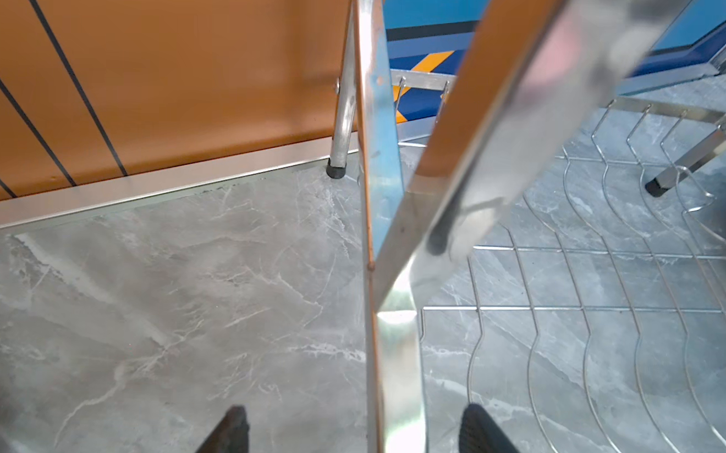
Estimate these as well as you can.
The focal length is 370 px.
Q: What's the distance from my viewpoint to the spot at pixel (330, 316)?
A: Roughly 9.6 inches
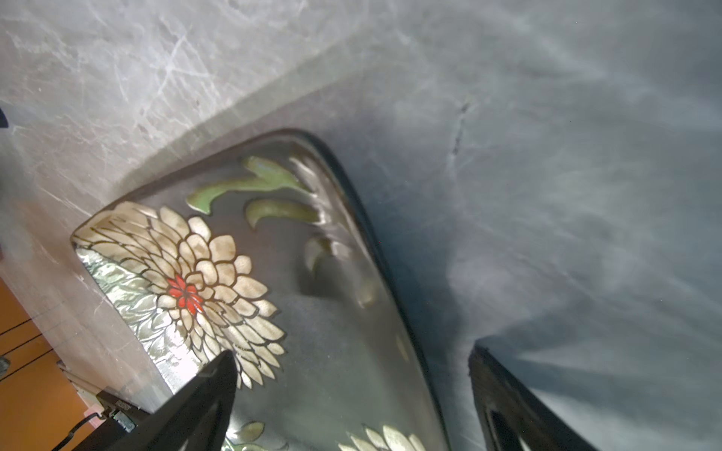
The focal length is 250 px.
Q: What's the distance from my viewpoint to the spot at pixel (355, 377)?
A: Roughly 4.4 inches
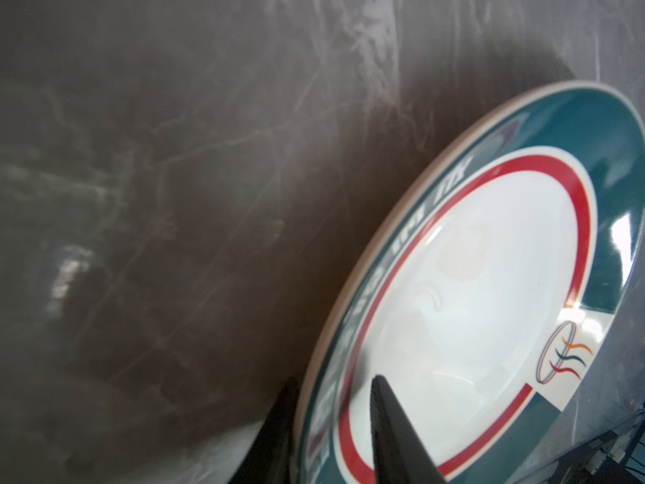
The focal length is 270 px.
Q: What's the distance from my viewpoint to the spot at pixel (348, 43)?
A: Roughly 2.7 inches
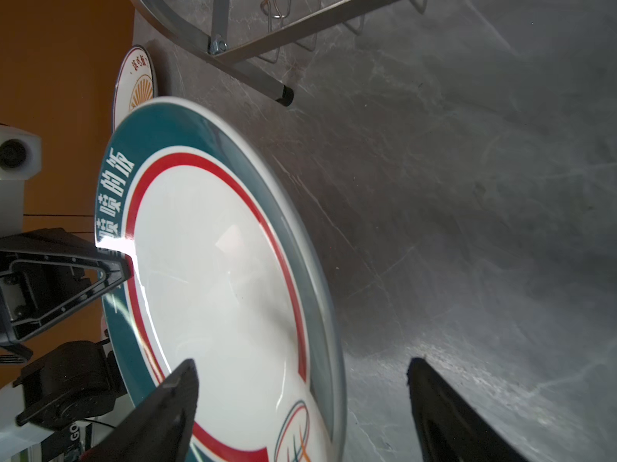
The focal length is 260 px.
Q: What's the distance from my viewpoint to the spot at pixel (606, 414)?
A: Roughly 5.1 inches
